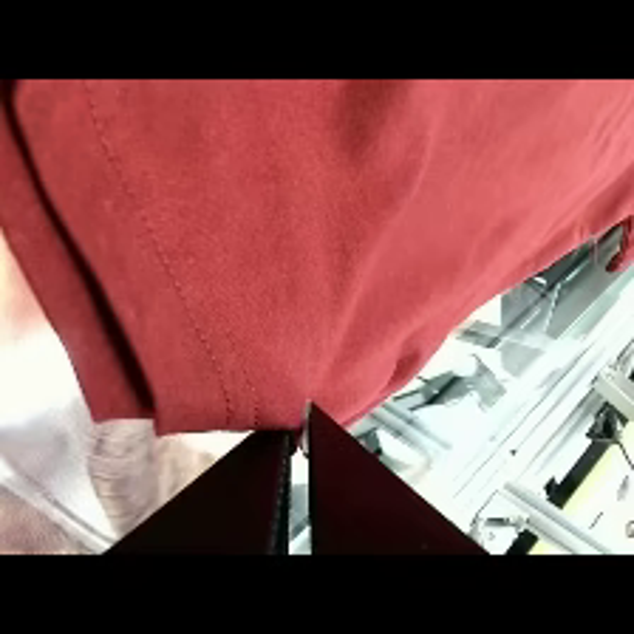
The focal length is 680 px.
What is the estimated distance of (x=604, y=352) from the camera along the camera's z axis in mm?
661

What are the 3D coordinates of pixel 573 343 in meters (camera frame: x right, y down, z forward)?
(0.249, 0.015, 0.609)

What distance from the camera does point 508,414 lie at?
0.546 meters

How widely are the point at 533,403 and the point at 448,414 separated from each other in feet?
0.480

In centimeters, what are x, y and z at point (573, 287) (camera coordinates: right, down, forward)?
(23.0, -3.4, 56.4)

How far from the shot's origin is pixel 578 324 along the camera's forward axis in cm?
59.3

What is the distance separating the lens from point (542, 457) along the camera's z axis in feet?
2.174

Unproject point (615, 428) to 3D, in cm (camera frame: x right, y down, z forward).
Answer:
(37.3, 11.8, 79.2)

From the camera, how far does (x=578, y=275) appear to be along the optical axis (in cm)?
56.4

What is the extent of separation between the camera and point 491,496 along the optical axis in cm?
57.5

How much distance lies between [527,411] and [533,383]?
0.035 m

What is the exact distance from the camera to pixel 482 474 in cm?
55.2

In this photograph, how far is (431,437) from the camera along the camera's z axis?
0.476m

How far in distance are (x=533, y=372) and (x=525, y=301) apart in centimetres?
6.9

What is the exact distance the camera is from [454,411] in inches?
19.27
